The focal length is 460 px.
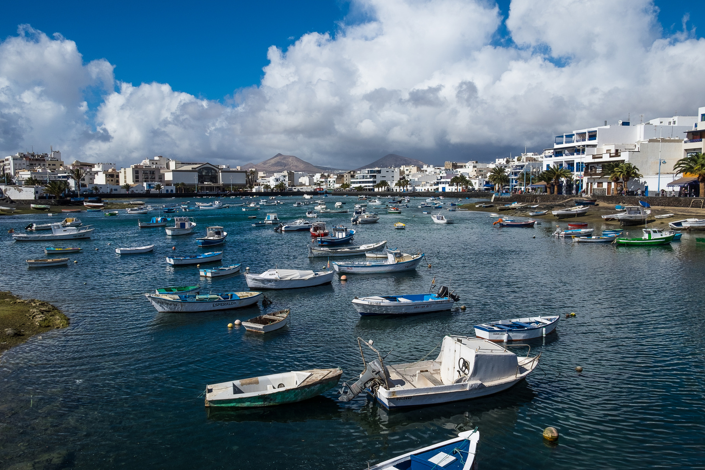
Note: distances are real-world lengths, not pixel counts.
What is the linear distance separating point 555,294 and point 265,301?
21.6m

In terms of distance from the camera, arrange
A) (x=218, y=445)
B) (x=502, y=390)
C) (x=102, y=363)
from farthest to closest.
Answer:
(x=102, y=363), (x=502, y=390), (x=218, y=445)

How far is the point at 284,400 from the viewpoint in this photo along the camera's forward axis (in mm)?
18238

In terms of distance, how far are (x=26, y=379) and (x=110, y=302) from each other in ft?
46.4

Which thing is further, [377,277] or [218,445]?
[377,277]

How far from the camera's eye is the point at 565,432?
16312 mm

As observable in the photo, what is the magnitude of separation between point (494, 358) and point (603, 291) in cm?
2090

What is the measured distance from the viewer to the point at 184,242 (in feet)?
229

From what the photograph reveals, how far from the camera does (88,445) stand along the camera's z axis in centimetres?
1581

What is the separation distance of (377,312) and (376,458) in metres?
14.7

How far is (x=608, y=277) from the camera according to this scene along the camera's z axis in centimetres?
4002

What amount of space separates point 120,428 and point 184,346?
26.7 feet

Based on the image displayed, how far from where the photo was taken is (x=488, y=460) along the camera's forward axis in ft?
48.7

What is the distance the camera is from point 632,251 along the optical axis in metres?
53.3

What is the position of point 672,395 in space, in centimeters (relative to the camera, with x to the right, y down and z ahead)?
(1313, 662, 1872)

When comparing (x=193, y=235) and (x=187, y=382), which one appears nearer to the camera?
(x=187, y=382)

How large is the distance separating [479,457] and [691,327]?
19293 mm

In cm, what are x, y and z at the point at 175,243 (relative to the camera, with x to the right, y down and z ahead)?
(-2684, 128, 6918)

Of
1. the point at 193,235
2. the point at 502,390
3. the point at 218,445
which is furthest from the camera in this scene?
the point at 193,235

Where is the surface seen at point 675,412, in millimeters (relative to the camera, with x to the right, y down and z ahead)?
(12389, 6812, 17489)

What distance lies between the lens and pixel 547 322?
25.5 m

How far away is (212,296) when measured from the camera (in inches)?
1237

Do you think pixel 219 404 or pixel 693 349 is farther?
pixel 693 349
